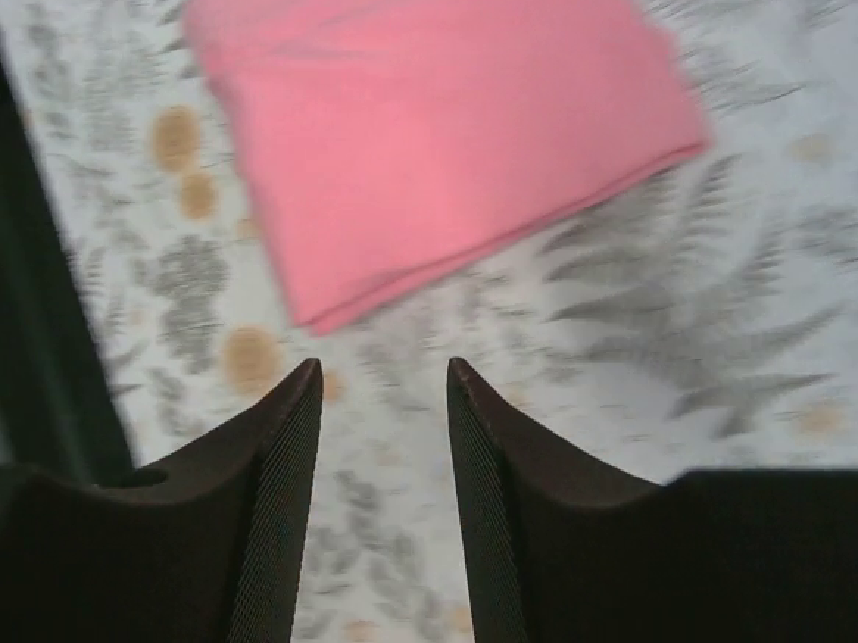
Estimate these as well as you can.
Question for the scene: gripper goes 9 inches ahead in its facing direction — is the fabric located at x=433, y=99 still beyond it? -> No.
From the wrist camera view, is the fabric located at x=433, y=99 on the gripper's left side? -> No.
